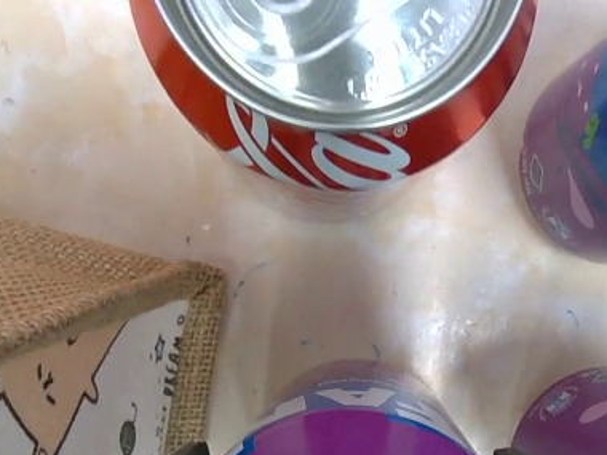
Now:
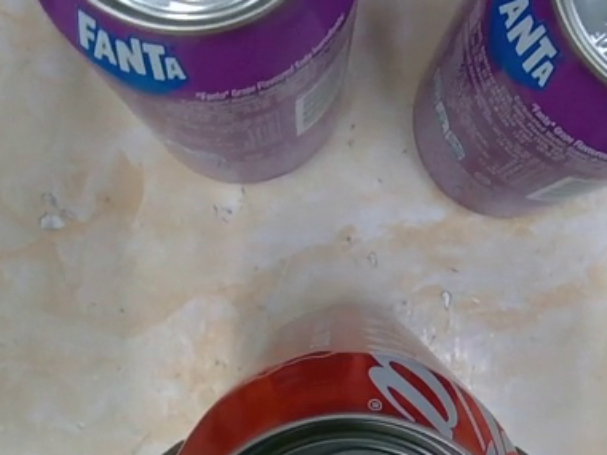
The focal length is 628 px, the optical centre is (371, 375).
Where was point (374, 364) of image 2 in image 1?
moved
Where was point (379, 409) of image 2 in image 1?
moved
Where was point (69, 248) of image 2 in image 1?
out of view
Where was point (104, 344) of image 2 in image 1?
out of view
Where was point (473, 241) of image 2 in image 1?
out of view
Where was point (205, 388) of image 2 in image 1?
out of view
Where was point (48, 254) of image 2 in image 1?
out of view
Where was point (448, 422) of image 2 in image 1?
moved
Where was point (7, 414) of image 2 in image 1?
out of view
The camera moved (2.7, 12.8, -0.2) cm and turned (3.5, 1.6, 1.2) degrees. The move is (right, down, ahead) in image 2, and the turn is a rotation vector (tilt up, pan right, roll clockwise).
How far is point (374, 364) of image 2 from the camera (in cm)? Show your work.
Match in image 1: it moved, so can't triangulate
Depth ≈ 11.0 cm
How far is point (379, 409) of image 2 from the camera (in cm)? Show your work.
Match in image 1: it moved, so can't triangulate
Depth ≈ 9.9 cm
